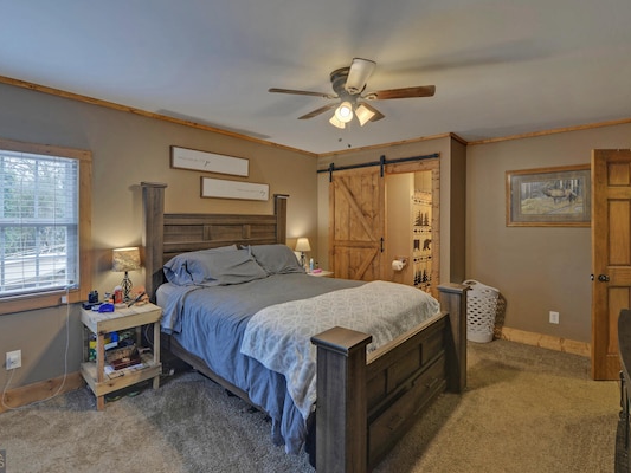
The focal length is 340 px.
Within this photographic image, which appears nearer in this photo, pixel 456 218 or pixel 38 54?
pixel 38 54

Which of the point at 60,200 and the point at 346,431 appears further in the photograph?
the point at 60,200

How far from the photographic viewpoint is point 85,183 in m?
2.96

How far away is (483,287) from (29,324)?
4548 millimetres

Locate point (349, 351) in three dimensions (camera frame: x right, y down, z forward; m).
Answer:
(0.15, 0.52, 1.52)

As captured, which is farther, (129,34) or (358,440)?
(129,34)

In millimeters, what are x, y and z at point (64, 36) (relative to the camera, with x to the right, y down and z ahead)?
(-1474, -1179, 1999)

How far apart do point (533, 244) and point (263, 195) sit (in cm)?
337

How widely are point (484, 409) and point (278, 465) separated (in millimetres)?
1601

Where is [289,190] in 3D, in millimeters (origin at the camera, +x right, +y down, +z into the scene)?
(-375, -661, 4945)

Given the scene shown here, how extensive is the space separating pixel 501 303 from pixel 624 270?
1.41 m

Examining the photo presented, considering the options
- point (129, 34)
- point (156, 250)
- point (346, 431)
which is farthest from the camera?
point (156, 250)

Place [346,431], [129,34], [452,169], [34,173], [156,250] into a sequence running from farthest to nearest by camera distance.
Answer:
[452,169], [156,250], [34,173], [129,34], [346,431]

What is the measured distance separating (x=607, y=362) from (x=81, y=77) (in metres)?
4.98

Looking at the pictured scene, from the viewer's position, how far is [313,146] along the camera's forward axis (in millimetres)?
4797

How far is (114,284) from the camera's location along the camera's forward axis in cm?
318

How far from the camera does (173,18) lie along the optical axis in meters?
1.84

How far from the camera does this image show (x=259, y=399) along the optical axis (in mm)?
2042

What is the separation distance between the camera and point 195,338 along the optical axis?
261cm

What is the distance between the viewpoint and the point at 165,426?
237 centimetres

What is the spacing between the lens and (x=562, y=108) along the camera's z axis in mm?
3157

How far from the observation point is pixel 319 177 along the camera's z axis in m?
5.42

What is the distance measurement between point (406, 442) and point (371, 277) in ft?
9.48
